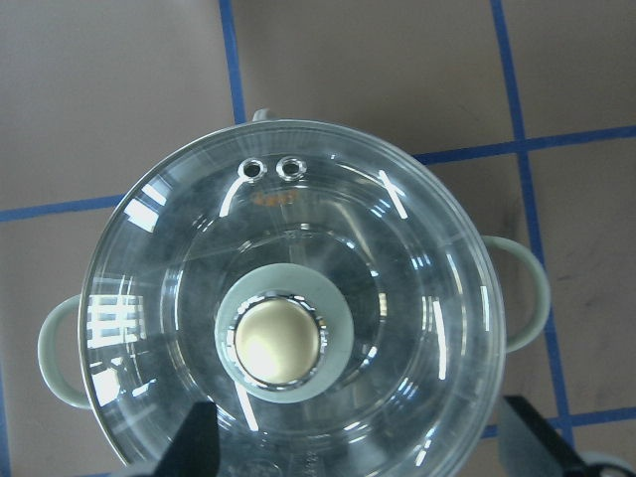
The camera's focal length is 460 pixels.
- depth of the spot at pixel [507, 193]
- Roughly 40.6 centimeters.
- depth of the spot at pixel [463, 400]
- Roughly 26.4 centimeters.
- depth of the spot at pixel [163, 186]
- Roughly 27.8 centimeters.
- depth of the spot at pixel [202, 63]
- Roughly 41.6 centimeters.
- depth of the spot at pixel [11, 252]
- Roughly 41.3 centimeters.
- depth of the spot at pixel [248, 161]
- Roughly 28.3 centimeters.
